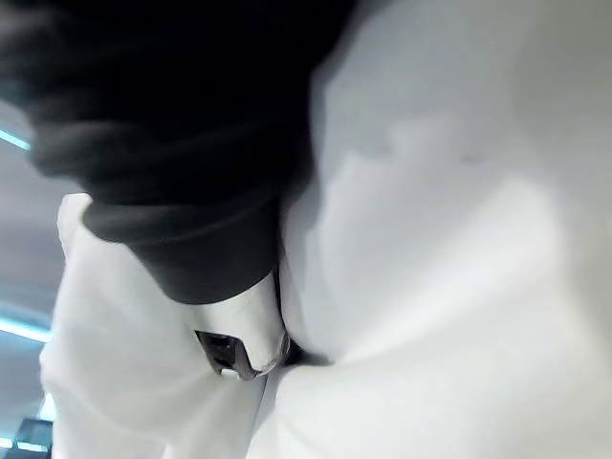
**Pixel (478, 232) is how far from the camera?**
4.6 centimetres

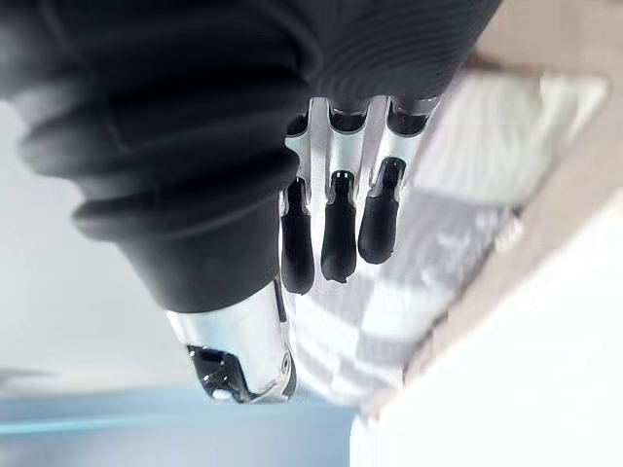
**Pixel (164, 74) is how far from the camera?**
4.4 centimetres

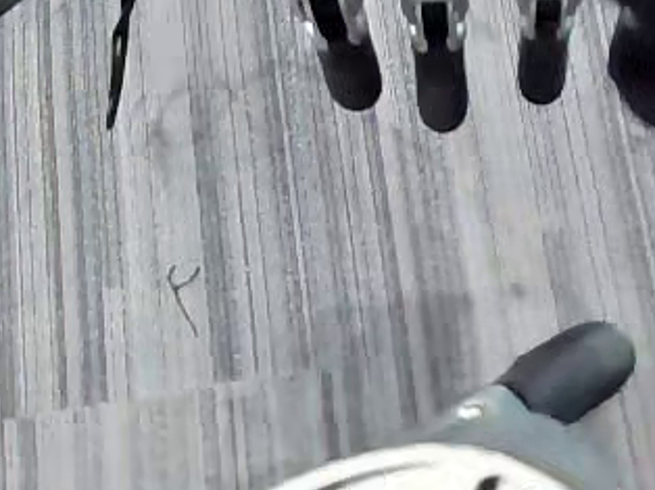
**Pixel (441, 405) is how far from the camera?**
54.3 centimetres

